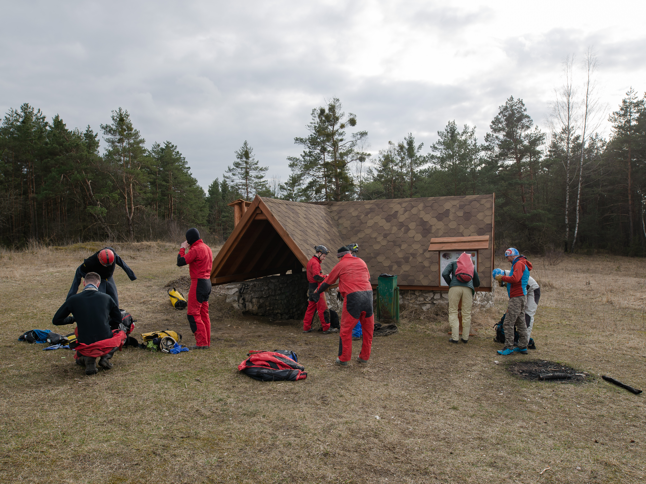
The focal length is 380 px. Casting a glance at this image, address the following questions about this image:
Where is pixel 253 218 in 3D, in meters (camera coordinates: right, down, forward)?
(-1.54, -0.53, 8.36)

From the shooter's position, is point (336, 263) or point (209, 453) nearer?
point (209, 453)

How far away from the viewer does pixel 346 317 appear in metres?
5.66

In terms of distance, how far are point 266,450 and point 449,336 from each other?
5.33m

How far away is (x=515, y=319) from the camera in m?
6.37

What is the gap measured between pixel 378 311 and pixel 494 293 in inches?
249

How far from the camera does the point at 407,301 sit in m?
9.52

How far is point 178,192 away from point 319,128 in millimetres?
16383

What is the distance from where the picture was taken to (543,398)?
15.1 ft

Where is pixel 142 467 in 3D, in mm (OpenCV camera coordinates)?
(-1424, 1788, 2971)

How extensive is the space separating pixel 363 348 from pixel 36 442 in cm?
409

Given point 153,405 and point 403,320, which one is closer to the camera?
point 153,405

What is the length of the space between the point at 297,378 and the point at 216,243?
104ft

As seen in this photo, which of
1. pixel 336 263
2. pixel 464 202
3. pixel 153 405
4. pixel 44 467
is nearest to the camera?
pixel 44 467

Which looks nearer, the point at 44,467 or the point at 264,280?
the point at 44,467

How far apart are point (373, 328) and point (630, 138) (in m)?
28.5

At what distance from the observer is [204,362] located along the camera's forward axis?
5645 millimetres

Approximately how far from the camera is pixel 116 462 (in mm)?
3029

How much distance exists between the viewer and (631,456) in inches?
131

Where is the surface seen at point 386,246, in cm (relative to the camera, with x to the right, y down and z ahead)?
(173, 12, 1025)

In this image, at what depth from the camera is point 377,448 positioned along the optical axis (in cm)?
343

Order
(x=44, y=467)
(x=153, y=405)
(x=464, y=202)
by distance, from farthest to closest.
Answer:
1. (x=464, y=202)
2. (x=153, y=405)
3. (x=44, y=467)

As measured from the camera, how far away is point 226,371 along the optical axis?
5.28m
